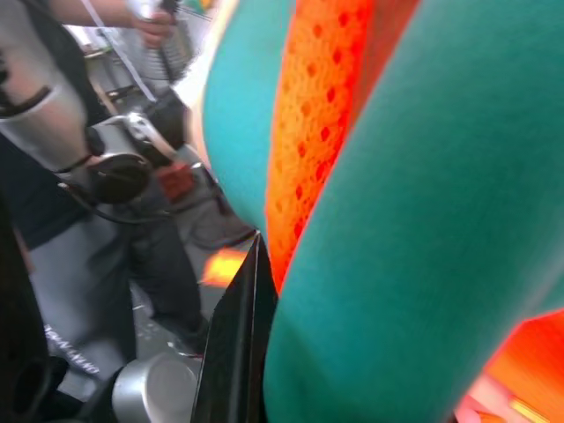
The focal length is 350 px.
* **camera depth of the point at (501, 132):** 5 centimeters
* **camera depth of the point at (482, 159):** 5 centimeters
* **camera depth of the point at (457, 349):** 6 centimeters
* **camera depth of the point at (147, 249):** 72 centimeters
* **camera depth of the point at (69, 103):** 30 centimeters
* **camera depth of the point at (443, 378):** 6 centimeters
